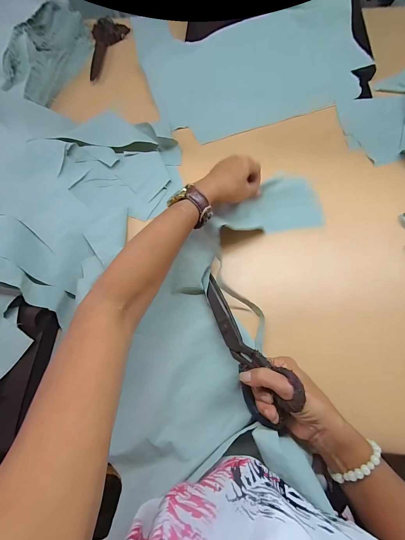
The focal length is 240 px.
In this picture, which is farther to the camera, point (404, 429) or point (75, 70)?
point (75, 70)

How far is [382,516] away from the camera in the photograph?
0.222 metres

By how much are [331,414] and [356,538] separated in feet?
0.279

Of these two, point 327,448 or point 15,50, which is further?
point 15,50

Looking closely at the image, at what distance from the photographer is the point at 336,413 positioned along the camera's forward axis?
247 mm

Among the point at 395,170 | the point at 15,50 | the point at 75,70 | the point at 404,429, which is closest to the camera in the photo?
the point at 404,429

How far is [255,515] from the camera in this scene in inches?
7.23

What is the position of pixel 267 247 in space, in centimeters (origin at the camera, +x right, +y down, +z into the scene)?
(10.5, -3.6, 39.3)

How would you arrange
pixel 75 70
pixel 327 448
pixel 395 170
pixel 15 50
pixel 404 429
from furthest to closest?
pixel 75 70
pixel 15 50
pixel 395 170
pixel 404 429
pixel 327 448

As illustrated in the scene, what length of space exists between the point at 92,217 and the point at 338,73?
0.559 m

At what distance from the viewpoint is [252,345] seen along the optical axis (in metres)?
0.333

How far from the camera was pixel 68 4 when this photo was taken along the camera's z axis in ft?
1.911

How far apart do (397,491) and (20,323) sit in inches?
17.58

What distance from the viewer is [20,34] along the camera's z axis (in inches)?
18.76

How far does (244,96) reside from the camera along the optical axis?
1.841 ft

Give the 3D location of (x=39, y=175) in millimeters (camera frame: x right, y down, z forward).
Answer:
(-279, -163, 419)

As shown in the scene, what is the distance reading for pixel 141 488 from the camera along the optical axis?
0.923ft

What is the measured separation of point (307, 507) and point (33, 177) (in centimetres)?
56.2

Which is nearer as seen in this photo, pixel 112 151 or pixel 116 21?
pixel 112 151

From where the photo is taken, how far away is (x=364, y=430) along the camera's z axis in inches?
13.87

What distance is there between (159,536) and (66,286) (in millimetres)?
302

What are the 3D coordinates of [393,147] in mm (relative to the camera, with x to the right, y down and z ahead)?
(348, -223, 445)

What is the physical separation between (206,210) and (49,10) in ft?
2.147
